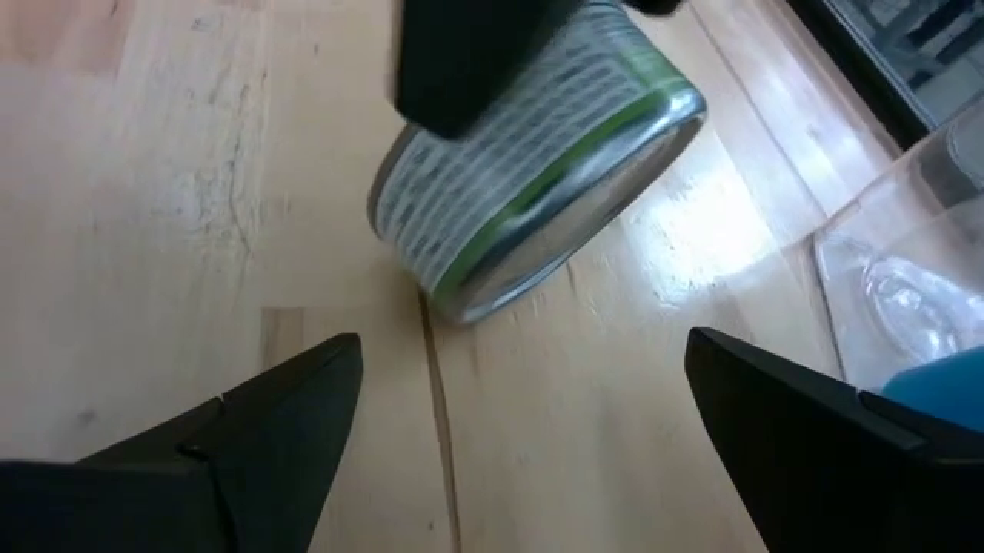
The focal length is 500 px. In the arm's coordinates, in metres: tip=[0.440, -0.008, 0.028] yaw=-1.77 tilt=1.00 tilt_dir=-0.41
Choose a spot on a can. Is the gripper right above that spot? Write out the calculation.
Can: at (489, 201)
Where the gripper would land: (481, 421)
Gap right in the image ≈ -0.017 m
Gap up in the image ≈ 0.023 m
Image right, in the arm's axes = (cos(yaw), sin(yaw)) = (cos(-1.77), sin(-1.77)) = (-0.198, -0.980)
Image up, in the arm's axes = (-sin(yaw), cos(yaw)) = (0.980, -0.198)
Move = gap right × image right + gap up × image up = -0.017 × (-0.198, -0.980) + 0.023 × (0.980, -0.198) = (0.026, 0.012) m
Target = tip + move = (0.440, -0.008) + (0.026, 0.012) = (0.466, 0.004) m
Distance to move = √(0.026² + 0.012²) = 0.029 m
Lined up (within 0.02 m)? 0.029 ≥ 0.02, so no
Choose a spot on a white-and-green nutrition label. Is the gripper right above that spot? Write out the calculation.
White-and-green nutrition label: at (452, 183)
Where the gripper would land: (481, 421)
Gap right in the image ≈ -0.025 m
Gap up in the image ≈ 0.029 m
Image right, in the arm's axes = (cos(yaw), sin(yaw)) = (cos(-1.77), sin(-1.77)) = (-0.198, -0.980)
Image up, in the arm's axes = (-sin(yaw), cos(yaw)) = (0.980, -0.198)
Move = gap right × image right + gap up × image up = -0.025 × (-0.198, -0.980) + 0.029 × (0.980, -0.198) = (0.033, 0.019) m
Target = tip + move = (0.440, -0.008) + (0.033, 0.019) = (0.473, 0.011) m
Distance to move = √(0.033² + 0.019²) = 0.038 m
Lined up (within 0.02 m)? 0.038 ≥ 0.02, so no
